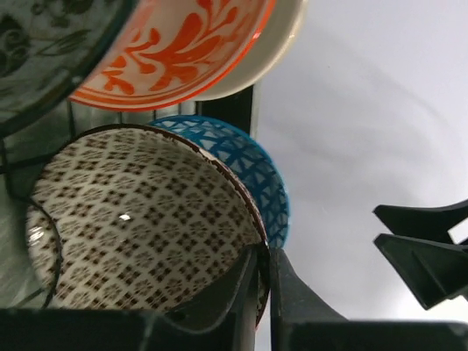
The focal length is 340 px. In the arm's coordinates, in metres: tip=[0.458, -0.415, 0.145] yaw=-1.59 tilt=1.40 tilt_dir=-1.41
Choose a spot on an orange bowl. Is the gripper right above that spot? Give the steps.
Orange bowl: pixel (191, 41)
Where the gripper would land: (81, 226)
Offset right in the image ≈ 0.046 m
Offset up in the image ≈ 0.072 m
Image right, in the arm's axes = (cos(yaw), sin(yaw)) = (cos(-1.59), sin(-1.59)) = (-0.019, -1.000)
Image up, in the arm's axes = (-sin(yaw), cos(yaw)) = (1.000, -0.019)
Move = offset right × image right + offset up × image up = 0.046 × (-0.019, -1.000) + 0.072 × (1.000, -0.019) = (0.071, -0.047) m
Goal = tip + move = (0.458, -0.415) + (0.071, -0.047) = (0.529, -0.462) m
Length of the move = √(0.071² + (-0.047)²) = 0.085 m
Lined up (within 0.02 m)? 0.085 ≥ 0.02, so no
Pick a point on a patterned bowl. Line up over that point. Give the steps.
Patterned bowl: pixel (219, 138)
Where the gripper would land: (81, 226)
Offset right in the image ≈ 0.069 m
Offset up in the image ≈ 0.014 m
Image right, in the arm's axes = (cos(yaw), sin(yaw)) = (cos(-1.59), sin(-1.59)) = (-0.019, -1.000)
Image up, in the arm's axes = (-sin(yaw), cos(yaw)) = (1.000, -0.019)
Move = offset right × image right + offset up × image up = 0.069 × (-0.019, -1.000) + 0.014 × (1.000, -0.019) = (0.013, -0.069) m
Goal = tip + move = (0.458, -0.415) + (0.013, -0.069) = (0.471, -0.484) m
Length of the move = √(0.013² + (-0.069)²) = 0.070 m
Lined up before the move (within 0.02 m)? 0.070 ≥ 0.02, so no
